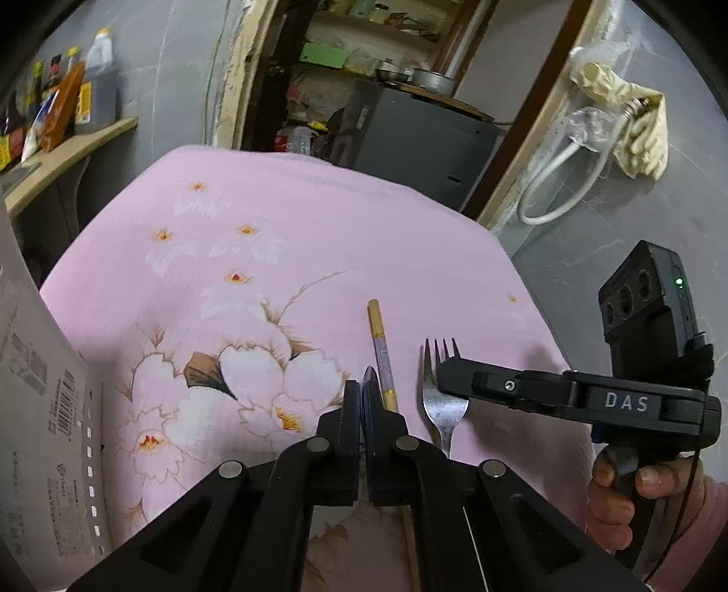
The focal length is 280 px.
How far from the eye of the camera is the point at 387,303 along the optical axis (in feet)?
0.67

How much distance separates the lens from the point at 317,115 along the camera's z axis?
4.573 ft

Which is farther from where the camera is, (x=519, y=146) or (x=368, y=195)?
(x=519, y=146)

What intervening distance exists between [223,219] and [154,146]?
52.1cm

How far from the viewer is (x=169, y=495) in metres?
0.09

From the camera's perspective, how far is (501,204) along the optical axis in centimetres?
64.9

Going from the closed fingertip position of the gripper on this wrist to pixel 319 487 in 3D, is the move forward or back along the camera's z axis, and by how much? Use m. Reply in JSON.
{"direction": "back", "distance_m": 0.064}

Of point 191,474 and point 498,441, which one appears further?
point 498,441

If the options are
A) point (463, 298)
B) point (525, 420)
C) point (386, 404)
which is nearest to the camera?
point (386, 404)

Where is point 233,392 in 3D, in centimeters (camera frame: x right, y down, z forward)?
(-6.4, 3.8, 12.9)

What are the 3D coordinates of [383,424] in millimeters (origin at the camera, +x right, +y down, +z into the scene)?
(8, 36, 90)

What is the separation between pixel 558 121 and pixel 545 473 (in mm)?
744

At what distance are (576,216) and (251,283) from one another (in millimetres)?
756

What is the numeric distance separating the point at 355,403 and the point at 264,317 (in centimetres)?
8.7

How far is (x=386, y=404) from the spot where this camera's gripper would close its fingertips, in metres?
0.03

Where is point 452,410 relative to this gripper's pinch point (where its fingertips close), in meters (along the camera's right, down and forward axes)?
(0.053, 0.018, 0.016)

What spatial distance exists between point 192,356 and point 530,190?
638 mm

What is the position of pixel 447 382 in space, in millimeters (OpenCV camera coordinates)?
(48, 36, 146)

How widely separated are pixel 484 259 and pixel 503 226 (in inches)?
19.71

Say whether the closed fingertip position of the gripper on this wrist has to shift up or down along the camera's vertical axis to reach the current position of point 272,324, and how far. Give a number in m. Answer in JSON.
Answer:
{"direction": "up", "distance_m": 0.030}

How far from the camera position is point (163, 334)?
130 millimetres

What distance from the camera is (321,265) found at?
0.20 meters

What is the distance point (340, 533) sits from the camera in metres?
0.10

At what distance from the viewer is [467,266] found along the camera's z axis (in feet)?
0.92

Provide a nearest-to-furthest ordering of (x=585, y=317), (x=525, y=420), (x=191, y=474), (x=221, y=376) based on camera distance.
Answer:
(x=191, y=474) → (x=221, y=376) → (x=525, y=420) → (x=585, y=317)

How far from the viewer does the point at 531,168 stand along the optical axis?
54.6 cm
